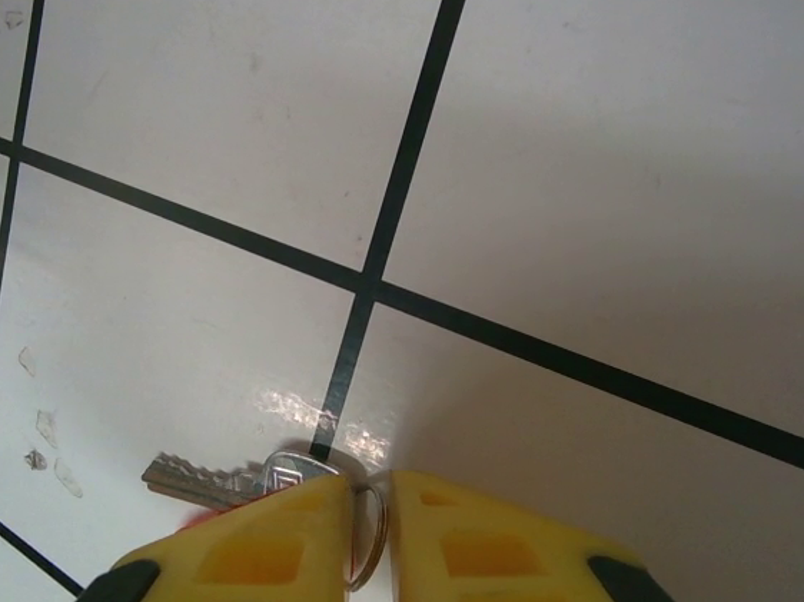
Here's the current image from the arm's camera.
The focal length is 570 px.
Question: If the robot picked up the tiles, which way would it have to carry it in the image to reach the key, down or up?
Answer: down

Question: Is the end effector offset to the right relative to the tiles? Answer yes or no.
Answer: yes

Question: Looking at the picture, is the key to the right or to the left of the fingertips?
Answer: left

